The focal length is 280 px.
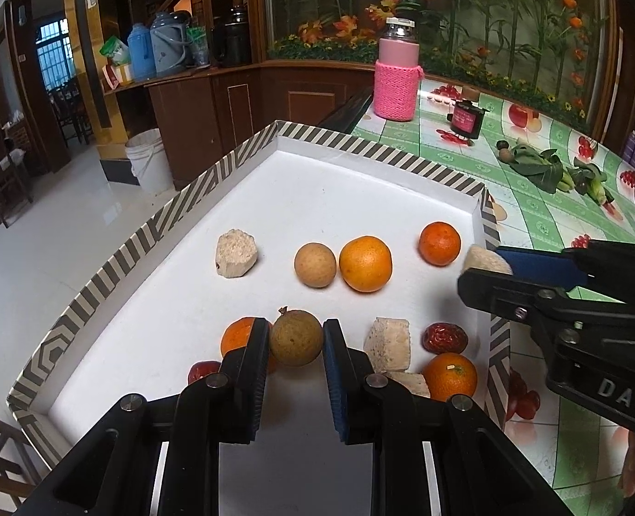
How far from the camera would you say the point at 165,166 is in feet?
4.99

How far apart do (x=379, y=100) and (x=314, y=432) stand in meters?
0.48

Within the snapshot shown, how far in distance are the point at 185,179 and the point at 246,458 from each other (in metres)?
1.71

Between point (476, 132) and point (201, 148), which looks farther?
point (201, 148)

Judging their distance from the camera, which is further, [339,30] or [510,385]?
[339,30]

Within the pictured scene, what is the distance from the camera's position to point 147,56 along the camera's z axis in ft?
3.29

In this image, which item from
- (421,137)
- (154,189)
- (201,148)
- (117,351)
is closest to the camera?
(117,351)

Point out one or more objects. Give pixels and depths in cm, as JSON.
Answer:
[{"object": "pink knit-covered bottle", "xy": [397, 84], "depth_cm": 39.2}, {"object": "white striped-rim tray", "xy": [151, 232], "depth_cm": 15.7}, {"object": "tan round fruit", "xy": [315, 264], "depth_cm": 16.7}, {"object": "small dark jar", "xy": [466, 119], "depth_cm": 40.3}, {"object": "hexagonal block", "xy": [236, 252], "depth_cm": 17.0}, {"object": "round brown fruit", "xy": [297, 338], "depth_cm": 10.8}]

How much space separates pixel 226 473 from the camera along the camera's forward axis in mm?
100

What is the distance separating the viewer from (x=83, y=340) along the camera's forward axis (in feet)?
0.39

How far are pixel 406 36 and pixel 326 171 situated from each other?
0.31 m

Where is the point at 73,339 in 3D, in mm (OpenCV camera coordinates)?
(-135, 46, 111)

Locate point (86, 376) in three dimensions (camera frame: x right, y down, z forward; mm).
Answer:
(-133, 70, 114)

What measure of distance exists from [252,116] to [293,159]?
4.043ft

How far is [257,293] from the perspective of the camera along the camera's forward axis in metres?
0.17

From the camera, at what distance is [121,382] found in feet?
0.39

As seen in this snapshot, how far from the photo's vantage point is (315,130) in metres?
0.26

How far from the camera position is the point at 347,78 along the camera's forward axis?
3.570ft
